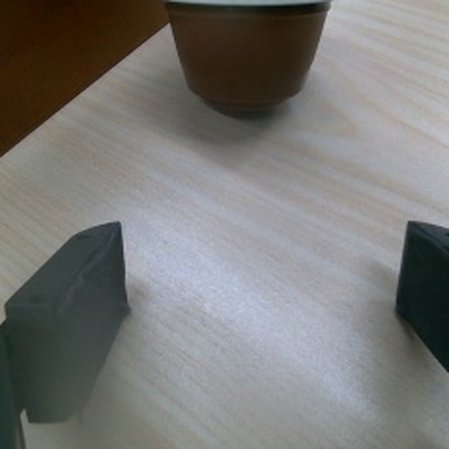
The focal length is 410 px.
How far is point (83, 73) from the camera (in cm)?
13.9
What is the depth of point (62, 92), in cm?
13.5
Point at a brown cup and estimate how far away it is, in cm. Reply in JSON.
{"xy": [246, 43], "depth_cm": 9.9}
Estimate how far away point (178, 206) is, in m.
0.120
